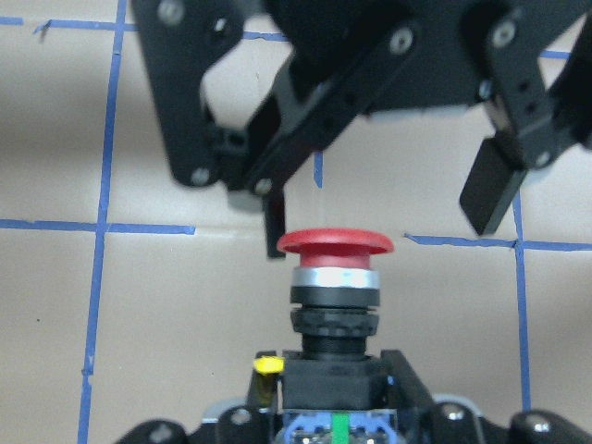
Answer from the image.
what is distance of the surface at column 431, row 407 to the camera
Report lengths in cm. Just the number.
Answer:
11.1
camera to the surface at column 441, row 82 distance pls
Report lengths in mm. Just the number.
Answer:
139
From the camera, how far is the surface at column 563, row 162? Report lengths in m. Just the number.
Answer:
0.525
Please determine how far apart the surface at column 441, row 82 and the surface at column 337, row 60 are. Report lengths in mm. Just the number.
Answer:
37
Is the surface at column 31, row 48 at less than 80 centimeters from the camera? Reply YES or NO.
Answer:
YES
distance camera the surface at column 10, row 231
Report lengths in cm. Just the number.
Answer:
46.4
